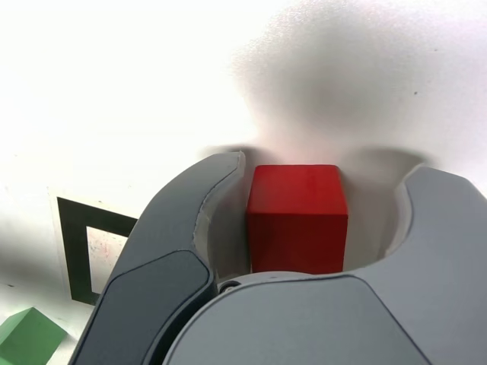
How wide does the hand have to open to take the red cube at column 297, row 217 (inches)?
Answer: About 1.5 inches across.
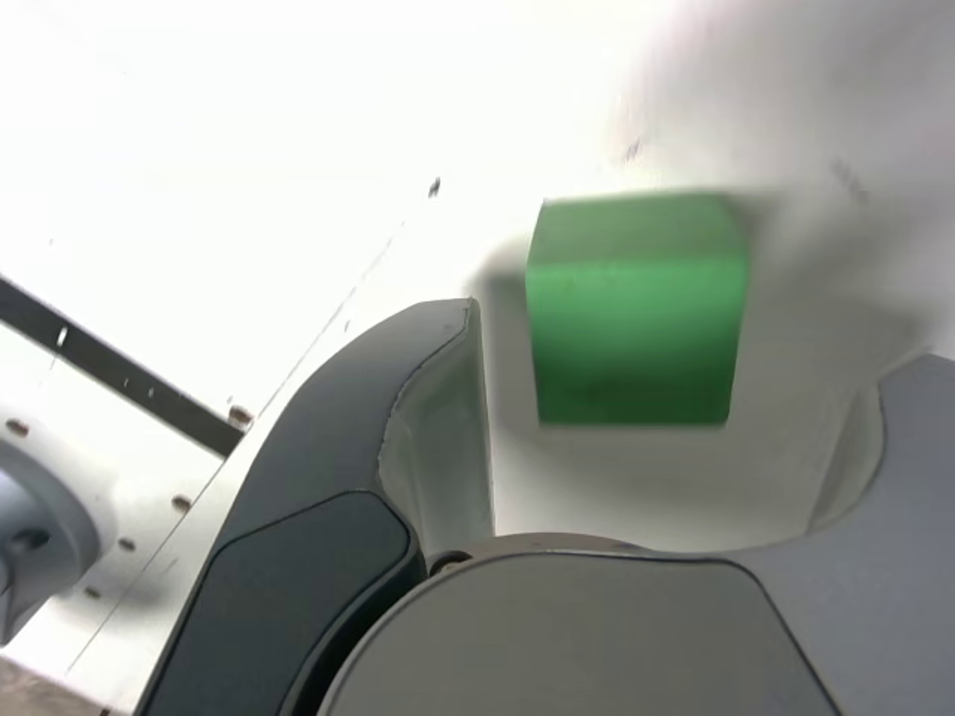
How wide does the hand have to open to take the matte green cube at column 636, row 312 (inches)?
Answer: About 1.6 inches across.
